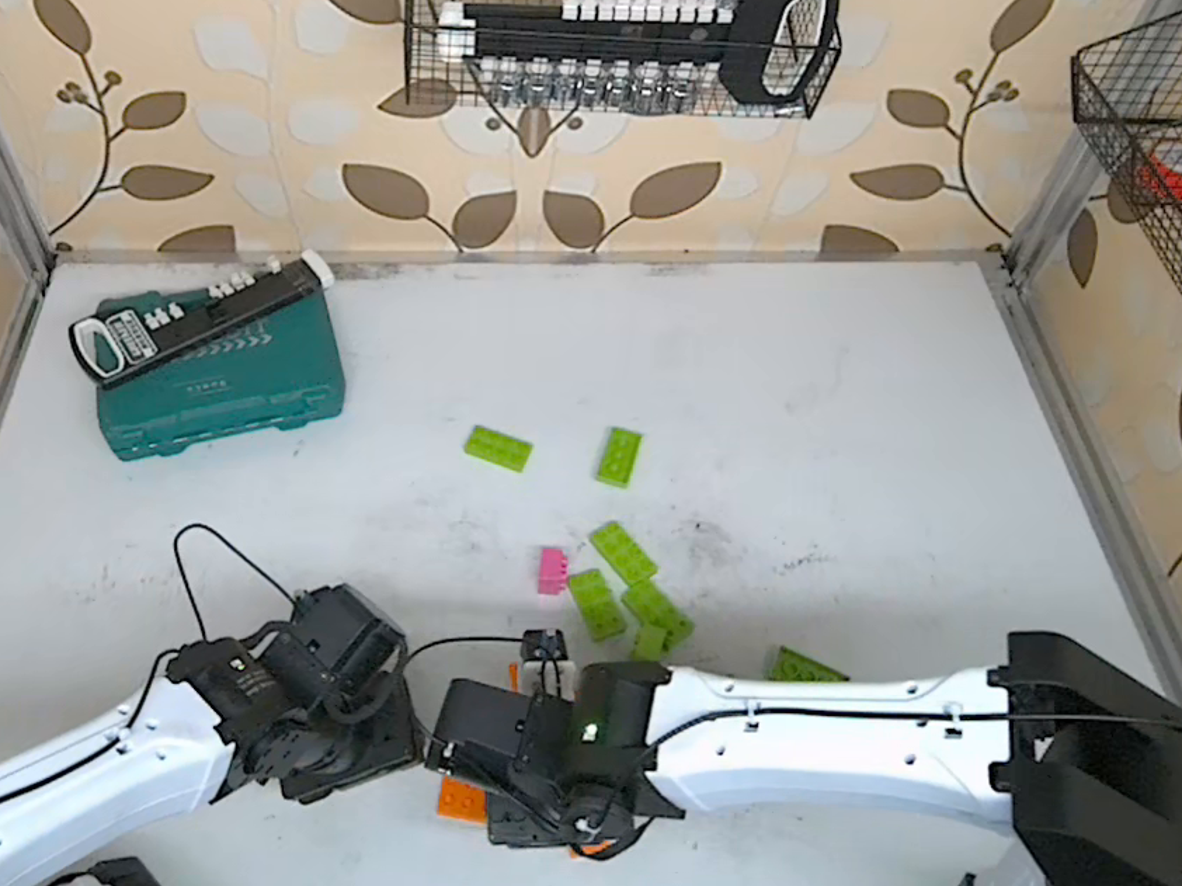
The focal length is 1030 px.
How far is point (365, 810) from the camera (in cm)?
84.2
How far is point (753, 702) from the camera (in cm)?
52.6
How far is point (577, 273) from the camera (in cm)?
121.9
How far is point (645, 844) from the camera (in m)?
0.827
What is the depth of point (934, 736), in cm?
47.0
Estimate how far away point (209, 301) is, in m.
1.084
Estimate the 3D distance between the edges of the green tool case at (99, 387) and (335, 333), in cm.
24.8
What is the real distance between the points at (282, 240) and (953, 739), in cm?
95.0
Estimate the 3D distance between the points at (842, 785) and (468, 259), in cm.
85.1
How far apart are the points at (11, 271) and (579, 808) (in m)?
0.978
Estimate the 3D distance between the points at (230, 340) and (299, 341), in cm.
7.2
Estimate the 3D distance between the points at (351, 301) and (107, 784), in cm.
74.0
